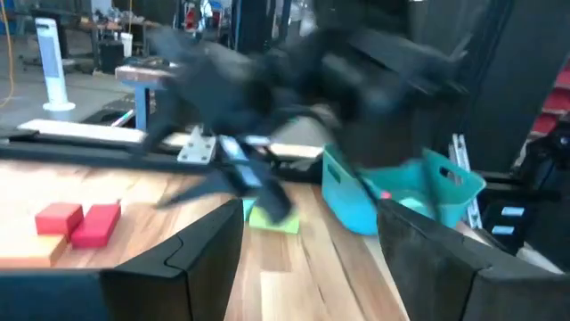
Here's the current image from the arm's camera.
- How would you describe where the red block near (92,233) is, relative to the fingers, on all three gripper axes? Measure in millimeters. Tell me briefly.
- Should be 206 millimetres left, 109 millimetres down and 148 millimetres forward.
